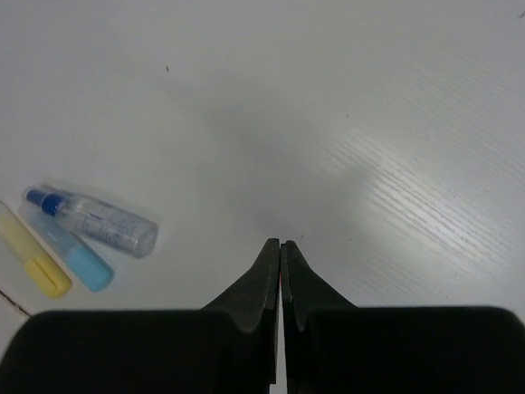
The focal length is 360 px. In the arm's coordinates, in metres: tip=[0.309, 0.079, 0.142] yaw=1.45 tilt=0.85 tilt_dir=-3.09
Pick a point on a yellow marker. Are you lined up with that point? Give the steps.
Yellow marker: pixel (49, 277)
Going straight down, the gripper lands at: (318, 216)
Error right in the picture ≈ -0.263 m
Error up in the picture ≈ -0.061 m
Picture right, in the arm's axes = (cos(yaw), sin(yaw)) = (cos(1.45), sin(1.45)) = (0.121, 0.993)
Picture up, in the arm's axes = (-sin(yaw), cos(yaw)) = (-0.993, 0.121)
Move = error right × picture right + error up × picture up = -0.263 × (0.121, 0.993) + (-0.061) × (-0.993, 0.121) = (0.029, -0.269) m
New position = tip + move = (0.309, 0.079) + (0.029, -0.269) = (0.338, -0.190) m
Length of the move = √(0.029² + (-0.269)²) = 0.271 m
Lined up (within 0.02 m)? 0.271 ≥ 0.02, so no
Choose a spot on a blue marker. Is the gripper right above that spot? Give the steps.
Blue marker: pixel (95, 273)
Going straight down, the gripper lands at: (318, 216)
Error right in the picture ≈ -0.209 m
Error up in the picture ≈ -0.055 m
Picture right, in the arm's axes = (cos(yaw), sin(yaw)) = (cos(1.45), sin(1.45)) = (0.121, 0.993)
Picture up, in the arm's axes = (-sin(yaw), cos(yaw)) = (-0.993, 0.121)
Move = error right × picture right + error up × picture up = -0.209 × (0.121, 0.993) + (-0.055) × (-0.993, 0.121) = (0.029, -0.214) m
New position = tip + move = (0.309, 0.079) + (0.029, -0.214) = (0.338, -0.135) m
Length of the move = √(0.029² + (-0.214)²) = 0.216 m
Lined up (within 0.02 m)? 0.216 ≥ 0.02, so no
